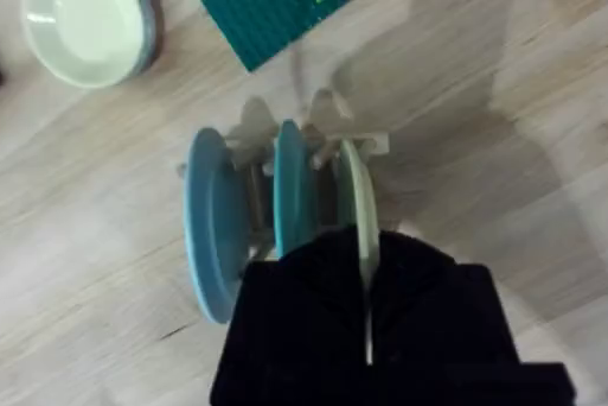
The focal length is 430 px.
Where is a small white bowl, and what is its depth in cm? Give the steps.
Position in the image: (93, 35)
Opposite edges: (29, 44), (159, 44)
Size in the image = 159 − 29 = 130 px
Real size ≈ 8.1 cm
Depth = focal length × real size / size in the image = 430 × 8.1 / 130 = 26.8 cm
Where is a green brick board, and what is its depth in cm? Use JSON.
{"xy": [281, 24], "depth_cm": 28.0}
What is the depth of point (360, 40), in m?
0.281
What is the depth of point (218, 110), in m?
0.303
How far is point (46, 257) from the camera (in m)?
0.349
